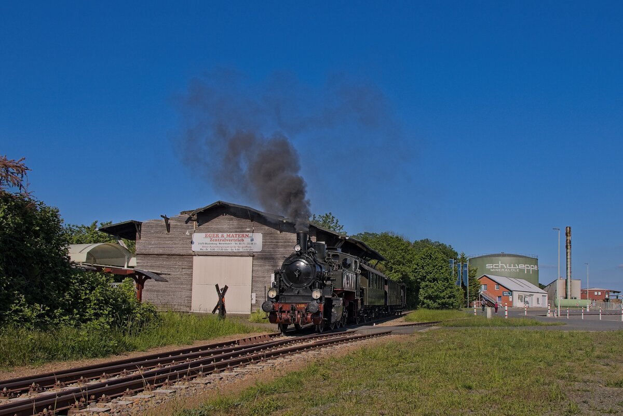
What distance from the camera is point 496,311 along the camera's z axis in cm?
4197

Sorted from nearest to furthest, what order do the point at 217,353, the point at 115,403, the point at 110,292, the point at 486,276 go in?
the point at 115,403
the point at 217,353
the point at 110,292
the point at 486,276

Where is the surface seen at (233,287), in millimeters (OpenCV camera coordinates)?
(-4500, 4589, 29953)

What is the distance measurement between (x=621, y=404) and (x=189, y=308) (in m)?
25.7

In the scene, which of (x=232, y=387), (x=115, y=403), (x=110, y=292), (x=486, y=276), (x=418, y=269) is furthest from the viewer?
(x=486, y=276)

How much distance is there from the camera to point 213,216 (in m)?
30.8

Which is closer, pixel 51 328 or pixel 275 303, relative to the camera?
pixel 51 328

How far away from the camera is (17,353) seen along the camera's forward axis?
10953mm

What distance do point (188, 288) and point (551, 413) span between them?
2569cm

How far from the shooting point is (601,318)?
40406mm

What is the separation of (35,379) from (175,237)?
22.9 m

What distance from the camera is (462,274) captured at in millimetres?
58469

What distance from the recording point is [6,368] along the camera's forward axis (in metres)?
10.4

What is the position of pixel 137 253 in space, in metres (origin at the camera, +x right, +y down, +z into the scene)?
(-10.57, 2.76, 31.56)

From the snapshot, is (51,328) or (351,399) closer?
(351,399)

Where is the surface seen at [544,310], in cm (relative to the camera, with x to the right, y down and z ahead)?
(2850, 1255, 6366)

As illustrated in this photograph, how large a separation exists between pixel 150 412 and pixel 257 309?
875 inches

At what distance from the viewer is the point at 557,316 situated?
41438 millimetres

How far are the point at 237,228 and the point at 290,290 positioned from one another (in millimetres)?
11978

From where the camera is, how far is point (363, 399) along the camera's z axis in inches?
309

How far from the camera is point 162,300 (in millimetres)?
30781

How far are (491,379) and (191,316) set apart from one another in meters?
12.3

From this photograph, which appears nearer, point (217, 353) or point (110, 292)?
point (217, 353)
